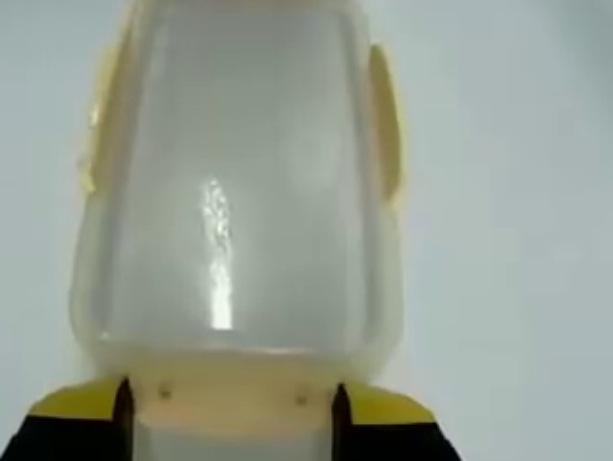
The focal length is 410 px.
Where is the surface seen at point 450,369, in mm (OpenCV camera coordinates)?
(55, 51, 140)

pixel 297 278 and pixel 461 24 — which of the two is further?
pixel 461 24

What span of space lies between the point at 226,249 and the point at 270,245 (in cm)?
1.4

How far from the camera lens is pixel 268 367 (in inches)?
4.75

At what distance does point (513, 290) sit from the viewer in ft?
0.509

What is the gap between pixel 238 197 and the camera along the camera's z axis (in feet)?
0.438

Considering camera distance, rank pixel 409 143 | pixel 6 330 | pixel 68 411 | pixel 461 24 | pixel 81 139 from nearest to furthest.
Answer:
1. pixel 68 411
2. pixel 6 330
3. pixel 81 139
4. pixel 409 143
5. pixel 461 24

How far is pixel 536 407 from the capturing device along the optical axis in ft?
0.463

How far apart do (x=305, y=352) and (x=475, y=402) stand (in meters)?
0.073

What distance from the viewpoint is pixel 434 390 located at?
0.136 metres

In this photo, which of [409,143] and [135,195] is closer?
[135,195]

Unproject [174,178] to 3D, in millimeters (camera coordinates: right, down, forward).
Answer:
(-45, -18, 133)

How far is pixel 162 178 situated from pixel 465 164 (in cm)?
12.6

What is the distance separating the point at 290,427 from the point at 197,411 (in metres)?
0.029

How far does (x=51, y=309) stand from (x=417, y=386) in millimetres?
131

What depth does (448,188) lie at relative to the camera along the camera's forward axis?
0.164 meters

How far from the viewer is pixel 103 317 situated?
11.4 centimetres

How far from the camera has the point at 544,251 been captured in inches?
6.47

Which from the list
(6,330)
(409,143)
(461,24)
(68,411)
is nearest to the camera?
(68,411)

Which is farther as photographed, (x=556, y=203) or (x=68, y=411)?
(x=556, y=203)

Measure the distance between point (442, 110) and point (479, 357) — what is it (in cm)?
10.8

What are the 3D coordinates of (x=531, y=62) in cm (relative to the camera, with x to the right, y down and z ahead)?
(14.2, -9.6, 20.7)

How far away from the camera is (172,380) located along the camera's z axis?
0.114 metres
